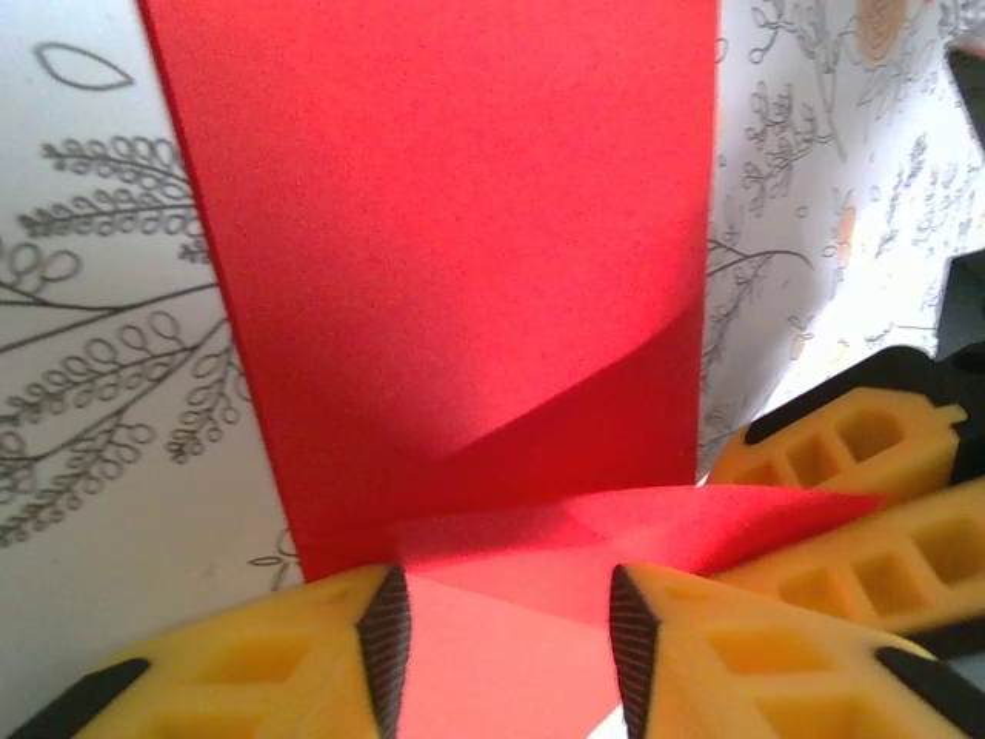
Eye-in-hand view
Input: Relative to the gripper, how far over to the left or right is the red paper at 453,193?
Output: 0.008 m to the left
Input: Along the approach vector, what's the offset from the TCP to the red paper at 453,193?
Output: 0.018 m
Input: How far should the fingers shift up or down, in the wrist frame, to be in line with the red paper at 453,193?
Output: 0.057 m up
